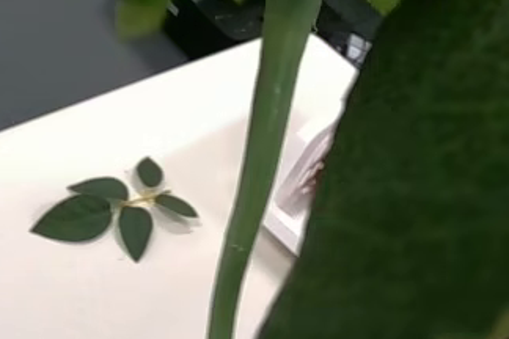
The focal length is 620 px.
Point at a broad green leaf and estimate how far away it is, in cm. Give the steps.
Pixel: (79, 217)
Edges: (43, 218), (110, 218)
Size in pixels = 110 − 43 = 67 px
True size ≈ 6.2 cm
Distance = focal length × true size / size in pixels = 620 × 6.2 / 67 = 57.4 cm
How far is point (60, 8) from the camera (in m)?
2.12
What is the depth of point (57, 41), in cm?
198.3
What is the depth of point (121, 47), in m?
2.10
